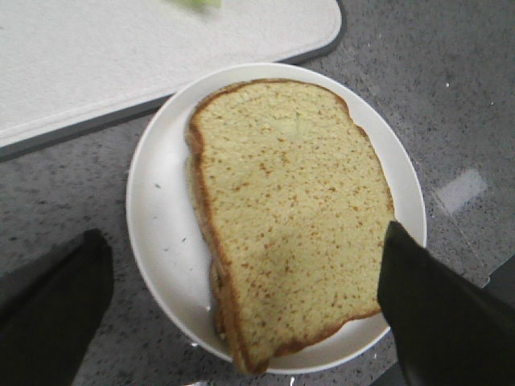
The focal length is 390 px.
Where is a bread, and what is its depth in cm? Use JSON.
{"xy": [292, 197], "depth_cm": 21.5}
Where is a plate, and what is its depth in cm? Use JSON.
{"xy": [169, 245], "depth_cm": 21.4}
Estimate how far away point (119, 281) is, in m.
0.209
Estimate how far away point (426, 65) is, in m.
0.334
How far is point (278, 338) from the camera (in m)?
0.189
